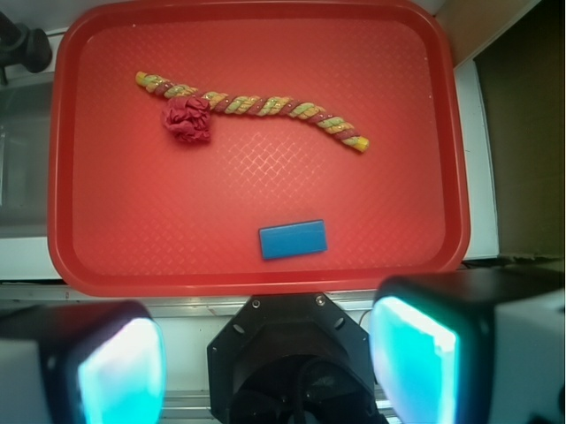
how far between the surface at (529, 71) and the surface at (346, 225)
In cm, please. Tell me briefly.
I get 22 cm.
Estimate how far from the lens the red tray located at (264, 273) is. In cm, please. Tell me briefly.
Maybe 28 cm.
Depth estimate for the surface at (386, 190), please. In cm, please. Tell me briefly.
29 cm from the camera.
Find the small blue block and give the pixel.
(294, 239)
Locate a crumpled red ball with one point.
(187, 120)
